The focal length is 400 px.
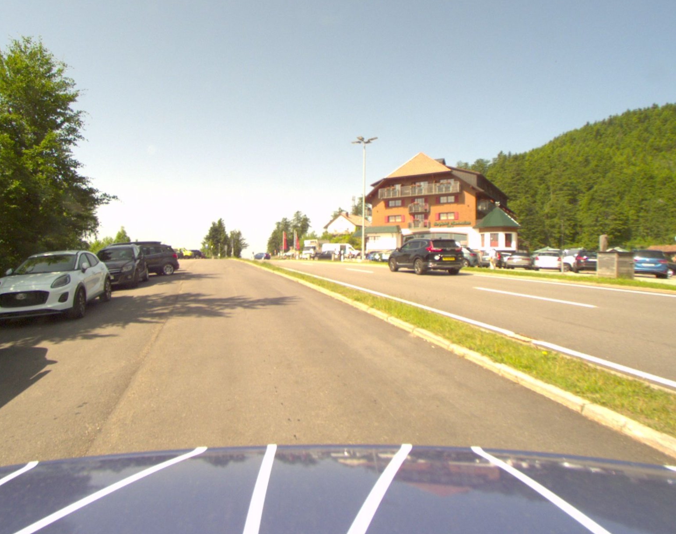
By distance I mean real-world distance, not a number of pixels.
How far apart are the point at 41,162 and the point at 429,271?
15837 millimetres

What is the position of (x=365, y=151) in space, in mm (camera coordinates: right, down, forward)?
(2145, -10028, 34677)

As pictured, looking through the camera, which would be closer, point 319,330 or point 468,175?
point 319,330

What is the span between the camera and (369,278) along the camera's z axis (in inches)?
708

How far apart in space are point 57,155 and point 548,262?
99.5 ft

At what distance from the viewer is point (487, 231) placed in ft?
222

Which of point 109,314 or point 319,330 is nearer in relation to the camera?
point 319,330

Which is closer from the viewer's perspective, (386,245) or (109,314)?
(109,314)

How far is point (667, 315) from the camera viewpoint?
938 cm

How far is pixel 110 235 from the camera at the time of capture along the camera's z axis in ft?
175

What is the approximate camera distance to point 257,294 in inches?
471

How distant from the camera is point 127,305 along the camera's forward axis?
405 inches

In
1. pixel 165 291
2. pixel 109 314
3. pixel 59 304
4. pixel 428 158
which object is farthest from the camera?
pixel 428 158

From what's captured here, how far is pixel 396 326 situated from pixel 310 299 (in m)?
4.27

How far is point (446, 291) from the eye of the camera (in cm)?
1311

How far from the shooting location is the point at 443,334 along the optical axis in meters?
6.61

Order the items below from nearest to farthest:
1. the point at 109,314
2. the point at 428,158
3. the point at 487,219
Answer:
the point at 109,314
the point at 487,219
the point at 428,158

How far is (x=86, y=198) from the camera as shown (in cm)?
1505

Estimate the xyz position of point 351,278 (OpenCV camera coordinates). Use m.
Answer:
(0.46, 0.46, 17.93)

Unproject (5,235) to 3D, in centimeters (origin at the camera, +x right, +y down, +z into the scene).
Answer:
(-1158, -108, 1211)

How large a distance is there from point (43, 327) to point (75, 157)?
11.5 m

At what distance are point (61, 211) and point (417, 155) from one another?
220 feet

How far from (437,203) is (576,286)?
59671mm
